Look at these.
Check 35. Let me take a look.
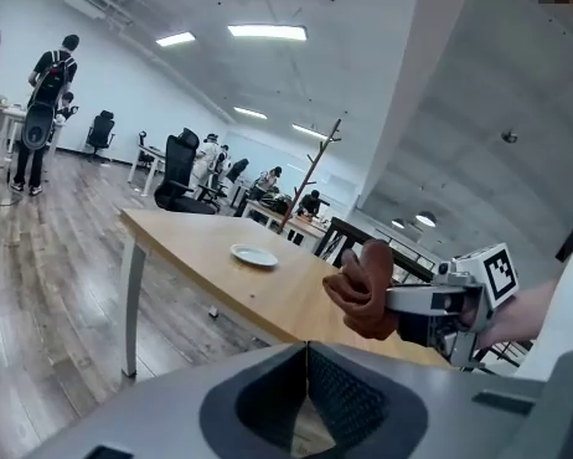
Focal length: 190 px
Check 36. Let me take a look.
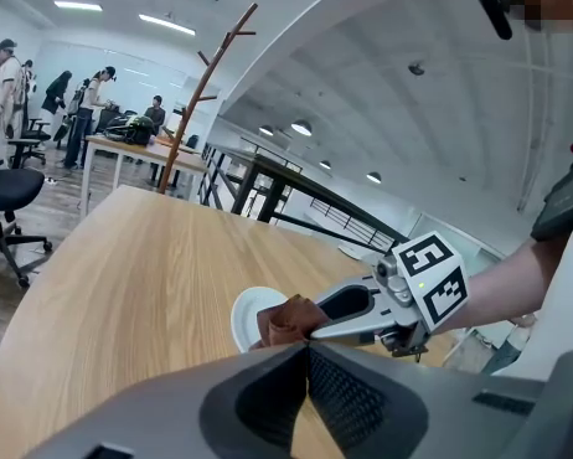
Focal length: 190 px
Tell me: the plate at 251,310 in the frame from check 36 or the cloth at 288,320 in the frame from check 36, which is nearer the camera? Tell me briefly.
The cloth.
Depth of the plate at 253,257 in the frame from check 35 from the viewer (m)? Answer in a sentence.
The plate at 253,257 in the frame from check 35 sits about 0.59 m away.
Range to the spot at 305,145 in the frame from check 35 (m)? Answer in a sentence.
It's 5.64 m away.
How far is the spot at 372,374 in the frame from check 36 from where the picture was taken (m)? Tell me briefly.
Roughly 0.06 m.
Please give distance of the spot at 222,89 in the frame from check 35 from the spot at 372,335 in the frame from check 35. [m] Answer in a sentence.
That's roughly 6.98 m.
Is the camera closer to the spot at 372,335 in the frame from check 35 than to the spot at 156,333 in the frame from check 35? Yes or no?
Yes
